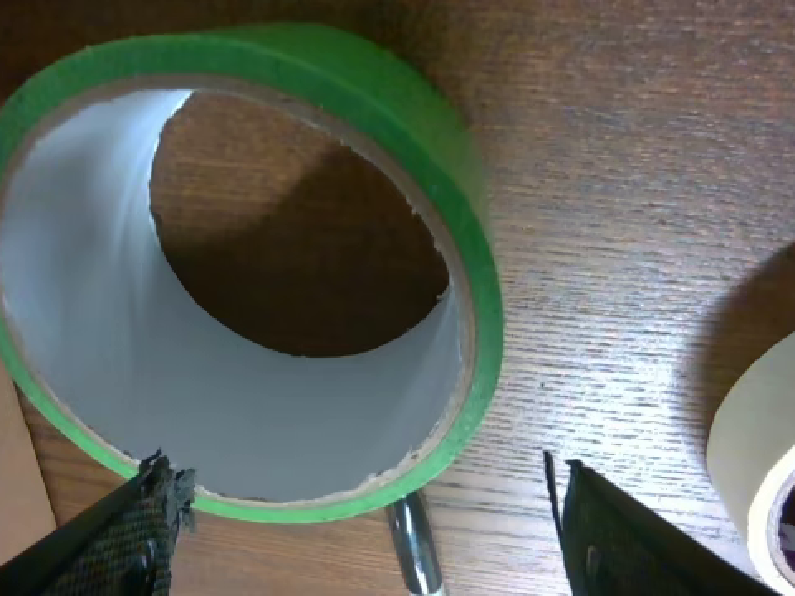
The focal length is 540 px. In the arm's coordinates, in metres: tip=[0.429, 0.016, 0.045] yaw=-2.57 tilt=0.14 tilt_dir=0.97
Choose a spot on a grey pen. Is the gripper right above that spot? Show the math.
Grey pen: at (406, 514)
Spot straight below the gripper: (375, 459)
Gap right in the picture ≈ 0.004 m
Gap up in the picture ≈ -0.060 m
Picture right, in the arm's axes = (cos(yaw), sin(yaw)) = (cos(-2.57), sin(-2.57)) = (-0.841, -0.541)
Picture up, in the arm's axes = (-sin(yaw), cos(yaw)) = (0.541, -0.841)
Move = gap right × picture right + gap up × picture up = 0.004 × (-0.841, -0.541) + (-0.060) × (0.541, -0.841) = (-0.036, 0.048) m
Goal = tip + move = (0.429, 0.016) + (-0.036, 0.048) = (0.393, 0.064) m
Distance to move = √((-0.036)² + 0.048²) = 0.060 m
Lined up (within 0.02 m)? 0.060 ≥ 0.02, so no
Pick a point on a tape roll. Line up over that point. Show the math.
Tape roll: at (315, 437)
Spot straight below the gripper: (375, 459)
Gap right in the picture ≈ -0.015 m
Gap up in the picture ≈ -0.009 m, after correcting for the viewing angle (in raw pixels, the point is above the landing spot)
Picture right, in the arm's axes = (cos(yaw), sin(yaw)) = (cos(-2.57), sin(-2.57)) = (-0.841, -0.541)
Picture up, in the arm's axes = (-sin(yaw), cos(yaw)) = (0.541, -0.841)
Move = gap right × picture right + gap up × picture up = -0.015 × (-0.841, -0.541) + (-0.009) × (0.541, -0.841) = (0.008, 0.016) m
Goal = tip + move = (0.429, 0.016) + (0.008, 0.016) = (0.437, 0.032) m
Distance to move = √(0.008² + 0.016²) = 0.018 m
Lined up before moving (within 0.02 m)? 0.018 < 0.02, so yes
